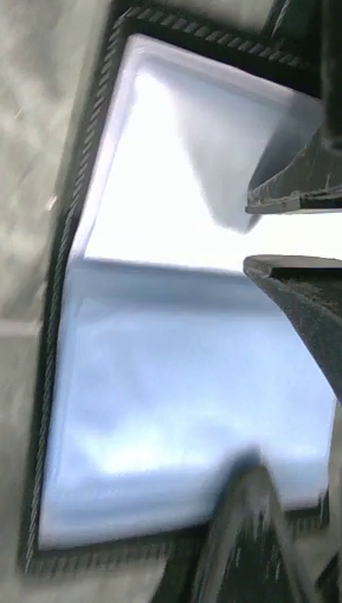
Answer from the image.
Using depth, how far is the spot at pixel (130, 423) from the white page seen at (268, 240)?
They're about 0.069 m apart.
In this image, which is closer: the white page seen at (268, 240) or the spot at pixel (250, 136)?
The spot at pixel (250, 136) is nearer the lens.
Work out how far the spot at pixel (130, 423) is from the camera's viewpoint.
Close to 0.152 m.
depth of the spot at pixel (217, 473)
The spot at pixel (217, 473) sits about 0.166 m away.
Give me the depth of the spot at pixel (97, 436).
I'd estimate 0.148 m.
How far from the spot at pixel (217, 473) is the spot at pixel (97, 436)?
About 0.042 m.
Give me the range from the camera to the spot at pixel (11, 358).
About 0.168 m.
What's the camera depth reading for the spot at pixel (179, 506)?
0.162 m from the camera.
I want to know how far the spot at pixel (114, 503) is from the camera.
0.153 m, roughly.
